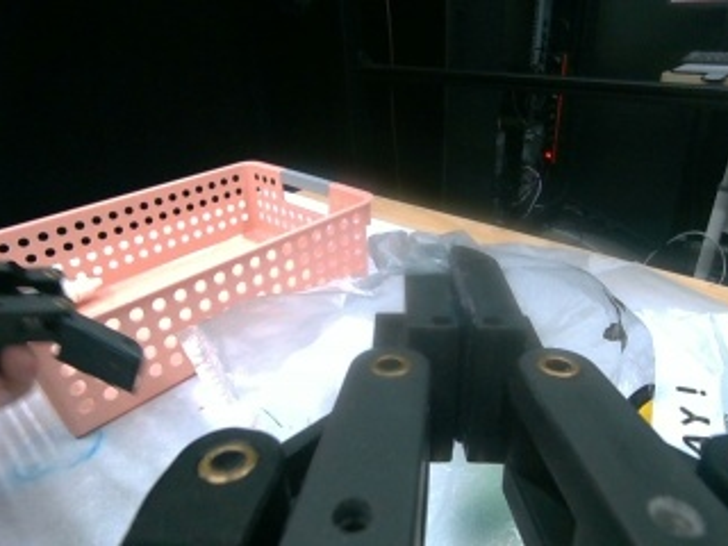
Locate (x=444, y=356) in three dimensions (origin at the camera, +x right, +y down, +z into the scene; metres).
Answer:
(0.014, 0.014, 0.082)

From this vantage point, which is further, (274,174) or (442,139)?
(442,139)

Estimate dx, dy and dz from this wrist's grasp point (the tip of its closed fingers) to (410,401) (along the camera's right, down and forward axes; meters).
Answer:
(-0.012, 0.011, -0.046)

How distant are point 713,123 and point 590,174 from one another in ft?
1.670

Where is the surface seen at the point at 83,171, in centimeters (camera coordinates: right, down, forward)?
(-57.9, -21.0, 107.2)

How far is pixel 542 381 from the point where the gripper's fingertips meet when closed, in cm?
4.5

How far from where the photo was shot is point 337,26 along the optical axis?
1.422 m

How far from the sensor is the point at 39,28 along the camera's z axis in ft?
3.129

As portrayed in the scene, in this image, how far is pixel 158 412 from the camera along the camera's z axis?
0.346 metres

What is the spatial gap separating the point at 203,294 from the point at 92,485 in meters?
0.130

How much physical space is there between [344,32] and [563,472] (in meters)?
1.535

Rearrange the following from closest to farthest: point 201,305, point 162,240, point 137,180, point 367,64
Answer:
point 201,305, point 162,240, point 137,180, point 367,64

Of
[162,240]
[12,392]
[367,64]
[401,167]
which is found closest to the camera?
[12,392]

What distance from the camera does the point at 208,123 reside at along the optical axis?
1.251 meters

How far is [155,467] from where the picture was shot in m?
0.304

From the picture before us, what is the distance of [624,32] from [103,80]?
5.540 ft

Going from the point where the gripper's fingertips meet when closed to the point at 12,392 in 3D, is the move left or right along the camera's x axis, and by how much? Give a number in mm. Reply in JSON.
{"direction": "left", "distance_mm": 170}

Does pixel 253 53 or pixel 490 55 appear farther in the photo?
pixel 490 55

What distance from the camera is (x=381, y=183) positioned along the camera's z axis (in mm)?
1694

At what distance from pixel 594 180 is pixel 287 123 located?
1.215 metres

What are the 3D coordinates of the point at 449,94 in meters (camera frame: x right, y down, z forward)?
(0.306, -0.637, 1.739)

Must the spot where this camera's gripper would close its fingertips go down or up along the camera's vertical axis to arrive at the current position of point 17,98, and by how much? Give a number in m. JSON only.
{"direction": "up", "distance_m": 0.326}

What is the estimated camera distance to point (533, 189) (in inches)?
78.82

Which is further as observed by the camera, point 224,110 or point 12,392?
point 224,110

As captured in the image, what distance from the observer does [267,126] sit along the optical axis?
1376 mm

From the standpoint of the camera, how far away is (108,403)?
0.334 meters

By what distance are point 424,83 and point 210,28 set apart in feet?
1.820
